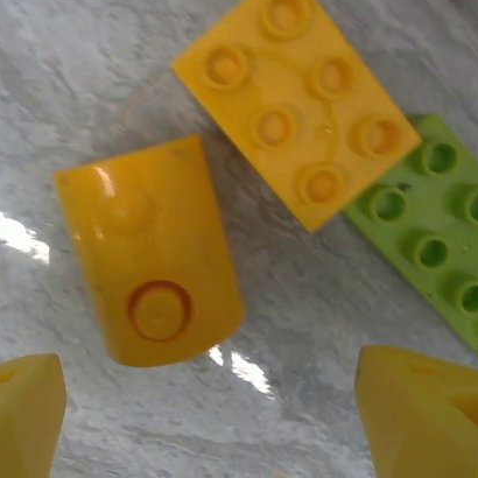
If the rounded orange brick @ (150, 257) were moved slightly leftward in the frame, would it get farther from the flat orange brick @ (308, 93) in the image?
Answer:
yes
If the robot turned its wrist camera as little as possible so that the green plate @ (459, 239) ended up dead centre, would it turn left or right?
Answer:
right
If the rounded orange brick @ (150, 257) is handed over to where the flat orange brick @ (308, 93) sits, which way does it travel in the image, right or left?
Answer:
right
